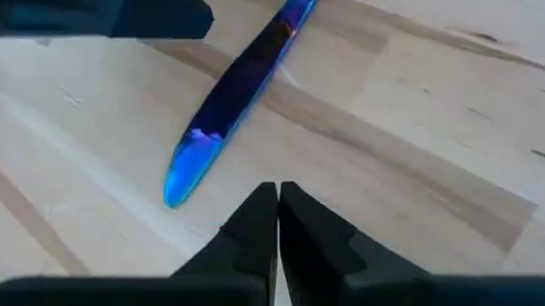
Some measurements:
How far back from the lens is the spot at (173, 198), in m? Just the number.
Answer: 0.165
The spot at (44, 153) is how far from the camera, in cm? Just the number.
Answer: 19.4
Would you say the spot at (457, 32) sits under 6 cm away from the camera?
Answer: no
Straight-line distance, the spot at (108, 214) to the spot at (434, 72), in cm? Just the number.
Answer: 15.5
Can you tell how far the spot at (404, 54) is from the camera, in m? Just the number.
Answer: 0.146
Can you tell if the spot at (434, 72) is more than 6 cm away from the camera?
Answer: yes
